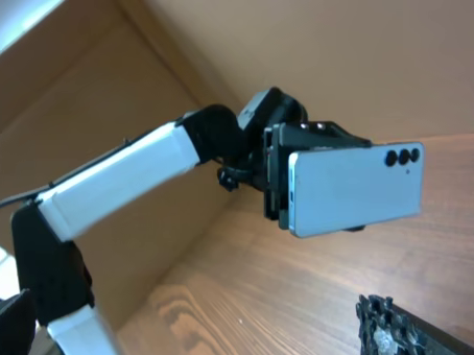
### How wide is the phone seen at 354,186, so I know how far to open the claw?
Looks like 2.7 inches.

